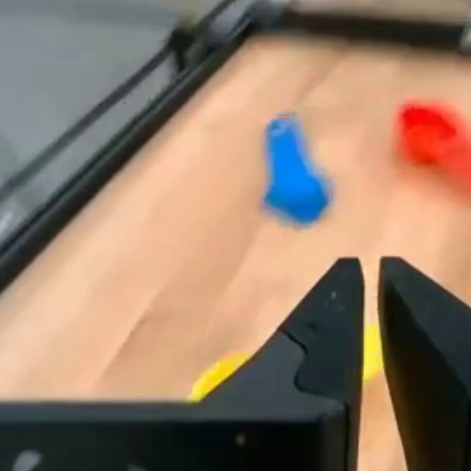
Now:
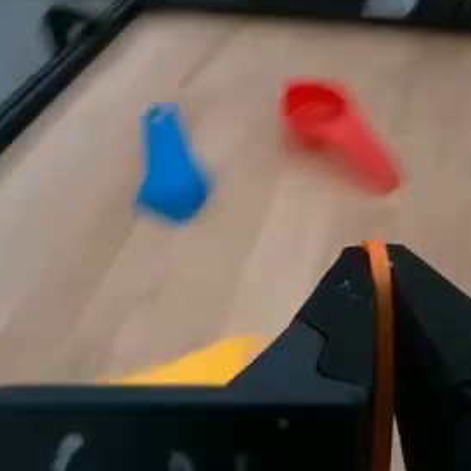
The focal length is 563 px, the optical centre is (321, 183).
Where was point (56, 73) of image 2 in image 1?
[182, 86]
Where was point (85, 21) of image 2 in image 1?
[202, 42]
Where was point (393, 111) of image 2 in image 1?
out of view
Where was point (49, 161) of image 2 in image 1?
[181, 163]
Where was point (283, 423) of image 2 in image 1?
on the gripper
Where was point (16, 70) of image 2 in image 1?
[100, 87]
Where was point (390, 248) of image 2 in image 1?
on the gripper
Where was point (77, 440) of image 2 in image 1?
on the gripper
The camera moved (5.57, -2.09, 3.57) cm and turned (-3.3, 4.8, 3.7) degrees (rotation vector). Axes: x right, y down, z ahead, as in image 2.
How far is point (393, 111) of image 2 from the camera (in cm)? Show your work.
Match in image 1: out of view, so can't triangulate
Depth: about 52.2 cm
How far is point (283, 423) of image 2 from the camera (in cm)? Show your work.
Match in image 1: it moves with the camera, so can't triangulate
Depth: about 3.5 cm
